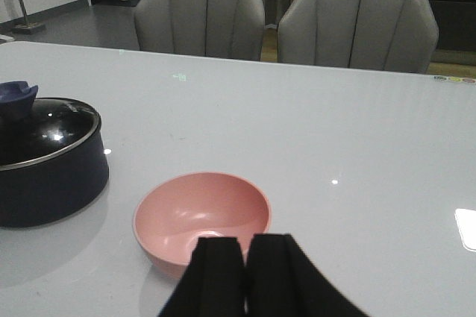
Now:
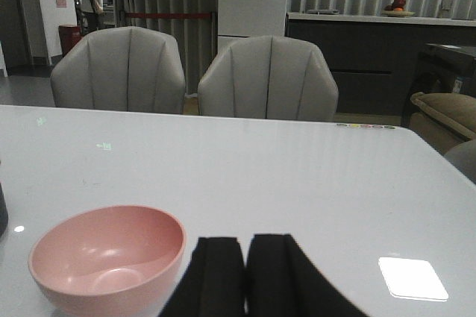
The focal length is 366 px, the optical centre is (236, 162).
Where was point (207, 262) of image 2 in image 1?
on the gripper
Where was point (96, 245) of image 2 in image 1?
[187, 209]
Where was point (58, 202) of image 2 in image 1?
[150, 156]
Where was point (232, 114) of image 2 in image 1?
[314, 56]
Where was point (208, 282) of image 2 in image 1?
on the gripper
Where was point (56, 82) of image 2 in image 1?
[139, 21]
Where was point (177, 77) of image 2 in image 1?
[256, 13]
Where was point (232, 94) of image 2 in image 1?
[315, 33]
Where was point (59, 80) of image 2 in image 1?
[142, 19]
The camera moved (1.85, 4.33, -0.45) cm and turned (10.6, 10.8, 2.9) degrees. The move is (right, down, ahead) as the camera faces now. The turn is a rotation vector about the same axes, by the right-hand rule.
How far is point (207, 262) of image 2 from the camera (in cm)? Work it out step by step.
Same point in image 1: it moves with the camera, so can't triangulate
Depth by eye ≈ 9.6 cm
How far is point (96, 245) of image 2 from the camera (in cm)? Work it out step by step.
Same point in image 1: (187, 209)
Lens distortion: small
With the camera's turn undone = (187, 209) rotated by (-10.6, -10.8, -2.9) degrees = (115, 289)
Shift in y = 289 - 245 = 44 px
Pixels from centre = 289 - 162 = 127 px
Depth = (focal length · move down - pixels from centre · move ahead) / shift = (366 · 4.33 - 127 · (-0.45)) / 44 = (1584.78 - (-57.15)) / 44 = 1641.93 / 44 = 37.3 cm
